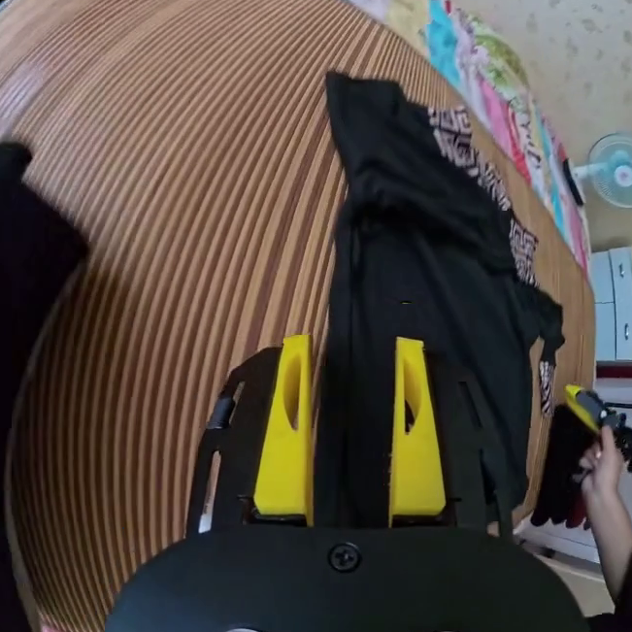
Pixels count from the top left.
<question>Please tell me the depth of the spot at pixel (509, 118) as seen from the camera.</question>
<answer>24.4 in.</answer>
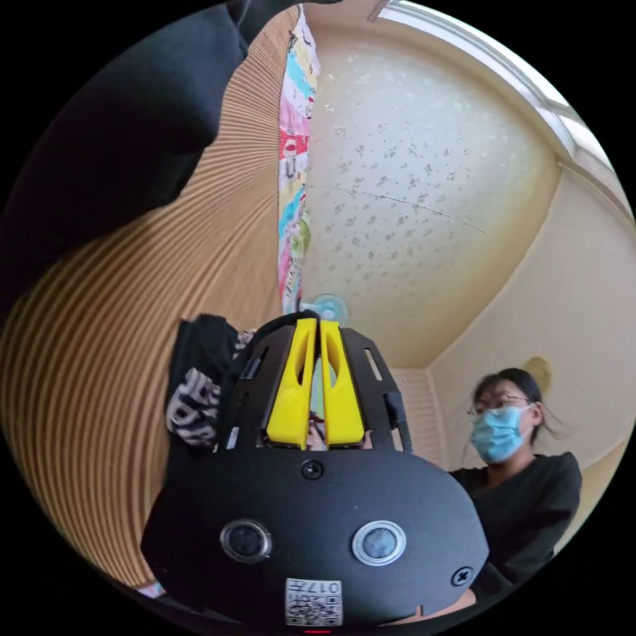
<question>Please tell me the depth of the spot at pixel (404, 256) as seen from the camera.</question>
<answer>66.3 in.</answer>
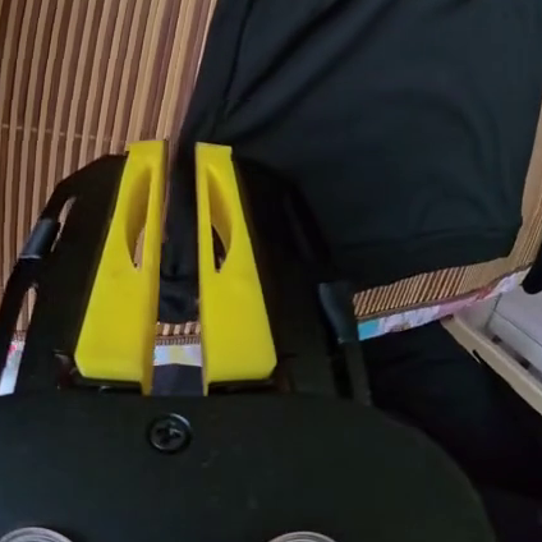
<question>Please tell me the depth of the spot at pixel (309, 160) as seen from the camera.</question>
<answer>11.3 in.</answer>
